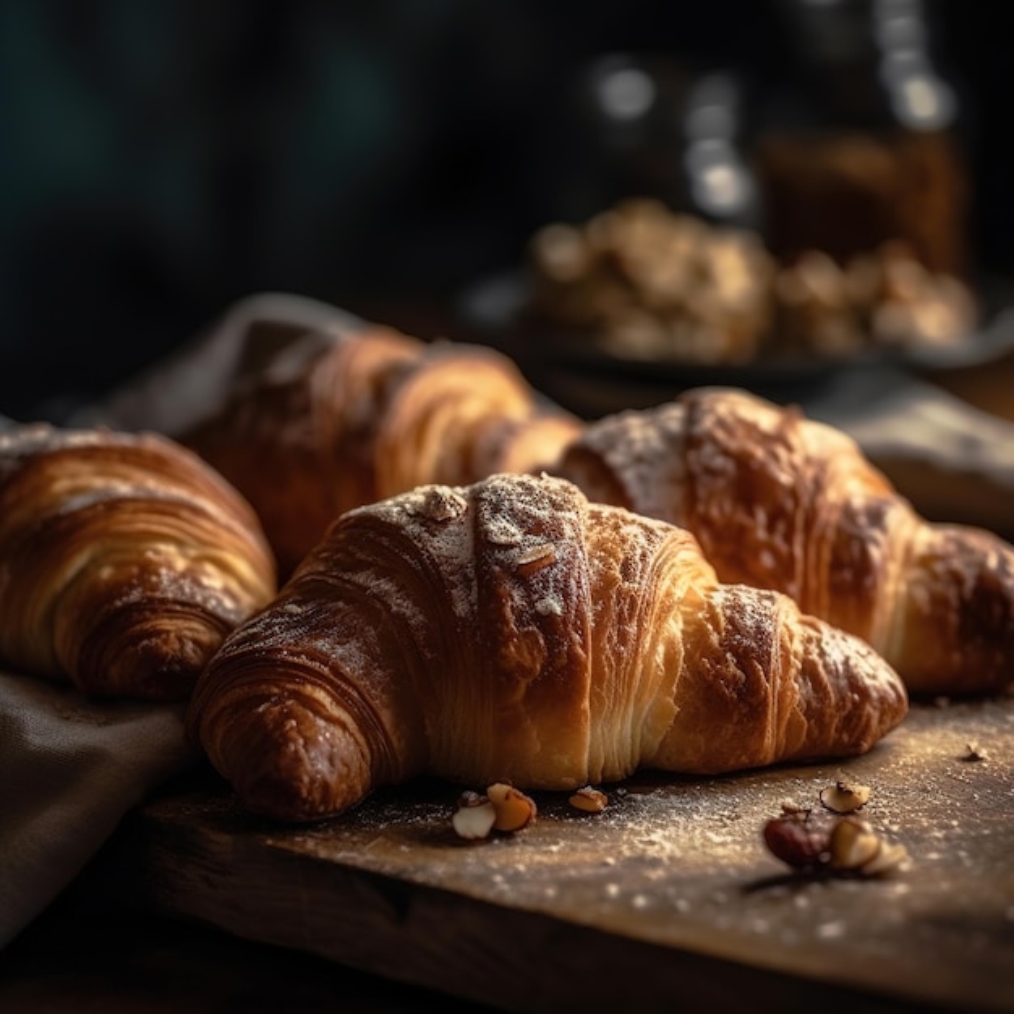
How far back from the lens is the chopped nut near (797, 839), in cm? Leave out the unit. 44.9
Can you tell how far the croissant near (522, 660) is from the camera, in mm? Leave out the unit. 479
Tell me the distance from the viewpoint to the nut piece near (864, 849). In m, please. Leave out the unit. 0.449
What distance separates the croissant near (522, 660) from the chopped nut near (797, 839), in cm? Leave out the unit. 6.5
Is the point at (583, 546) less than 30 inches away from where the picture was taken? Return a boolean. true
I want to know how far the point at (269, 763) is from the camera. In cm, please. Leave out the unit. 46.6
